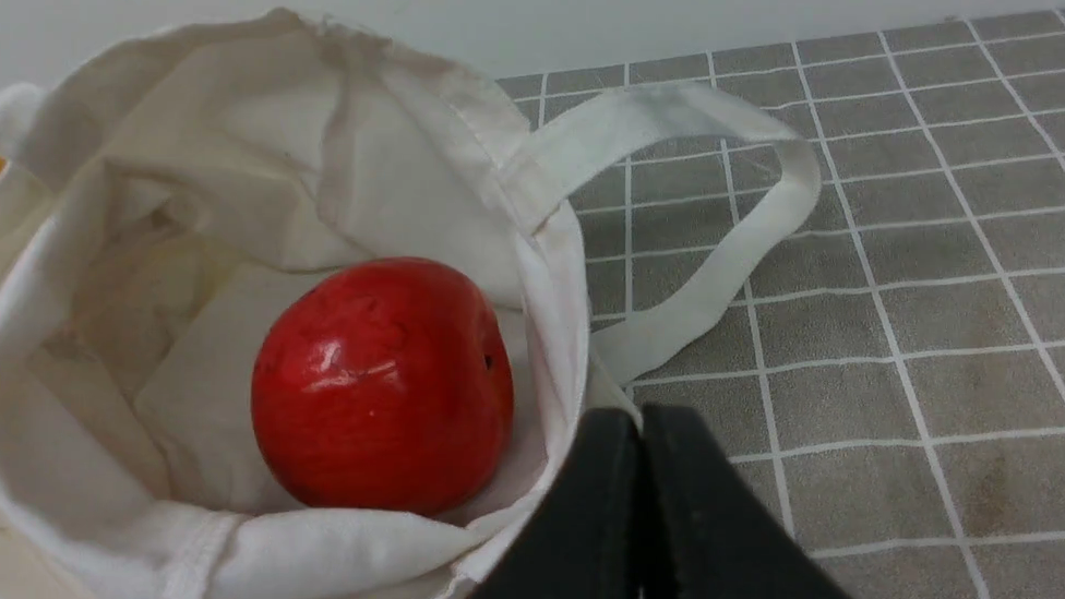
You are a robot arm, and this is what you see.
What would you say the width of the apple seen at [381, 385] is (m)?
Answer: 0.080 m
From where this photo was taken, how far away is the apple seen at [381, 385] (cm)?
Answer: 27.9 cm
